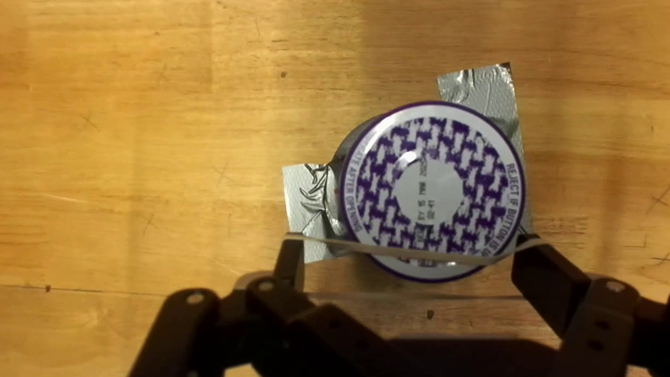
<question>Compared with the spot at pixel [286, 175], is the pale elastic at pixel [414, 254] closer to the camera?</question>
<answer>yes</answer>
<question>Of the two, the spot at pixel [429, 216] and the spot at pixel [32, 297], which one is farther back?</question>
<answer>spot at pixel [32, 297]</answer>
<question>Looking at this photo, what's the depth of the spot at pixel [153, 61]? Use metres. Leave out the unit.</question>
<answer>0.287</answer>
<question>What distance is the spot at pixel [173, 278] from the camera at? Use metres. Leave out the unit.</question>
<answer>0.290</answer>
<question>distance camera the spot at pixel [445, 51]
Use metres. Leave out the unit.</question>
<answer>0.268</answer>
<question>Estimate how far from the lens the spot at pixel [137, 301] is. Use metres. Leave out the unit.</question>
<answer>0.292</answer>
